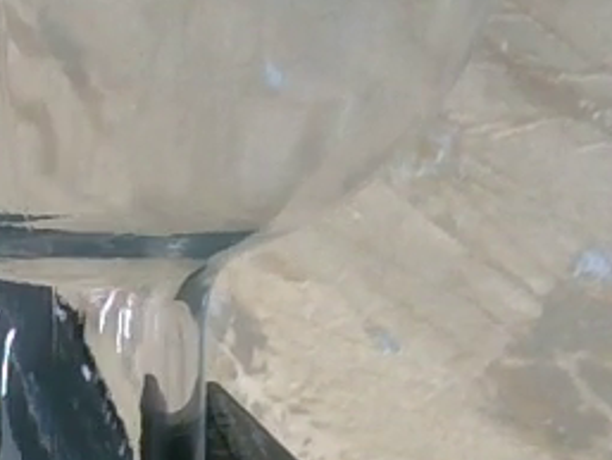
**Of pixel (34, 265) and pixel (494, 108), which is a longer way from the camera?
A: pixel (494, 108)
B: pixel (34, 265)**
A

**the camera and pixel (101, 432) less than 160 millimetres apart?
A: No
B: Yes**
B

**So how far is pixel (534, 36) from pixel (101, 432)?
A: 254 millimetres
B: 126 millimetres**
B

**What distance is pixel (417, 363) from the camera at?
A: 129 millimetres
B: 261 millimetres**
B

